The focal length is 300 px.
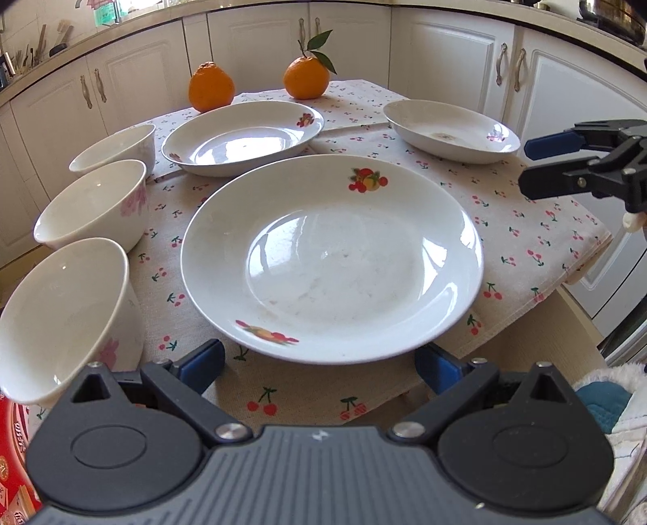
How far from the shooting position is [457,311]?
131 mm

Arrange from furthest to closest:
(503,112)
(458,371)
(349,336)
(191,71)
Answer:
(191,71) → (503,112) → (349,336) → (458,371)

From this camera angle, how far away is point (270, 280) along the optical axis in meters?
0.181

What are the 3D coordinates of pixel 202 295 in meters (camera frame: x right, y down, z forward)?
(-0.060, 0.012, 0.146)

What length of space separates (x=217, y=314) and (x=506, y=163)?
367 millimetres

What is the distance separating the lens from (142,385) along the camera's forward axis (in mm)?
82

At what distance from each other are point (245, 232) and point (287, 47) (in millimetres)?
1096

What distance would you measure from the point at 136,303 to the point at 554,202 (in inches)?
15.48

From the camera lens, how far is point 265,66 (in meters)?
0.946

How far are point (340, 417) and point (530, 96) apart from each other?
94.4cm

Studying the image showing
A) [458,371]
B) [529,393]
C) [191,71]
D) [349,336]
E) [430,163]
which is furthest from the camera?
[191,71]

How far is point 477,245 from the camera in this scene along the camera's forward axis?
16.1cm

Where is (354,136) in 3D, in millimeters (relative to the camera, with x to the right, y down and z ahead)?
(43, -168, 347)

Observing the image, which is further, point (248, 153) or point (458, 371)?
point (248, 153)

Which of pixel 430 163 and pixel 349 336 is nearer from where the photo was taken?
pixel 349 336

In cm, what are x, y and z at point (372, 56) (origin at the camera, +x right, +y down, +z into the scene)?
(22.6, -93.1, 105.0)

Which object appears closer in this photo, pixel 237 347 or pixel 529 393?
pixel 529 393

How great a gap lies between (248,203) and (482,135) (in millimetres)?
345

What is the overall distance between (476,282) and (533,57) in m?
0.872

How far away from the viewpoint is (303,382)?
14.2 centimetres

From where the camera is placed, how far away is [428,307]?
6.17 inches

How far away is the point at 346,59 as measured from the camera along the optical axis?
1.030 meters

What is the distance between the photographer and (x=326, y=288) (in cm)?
17.6
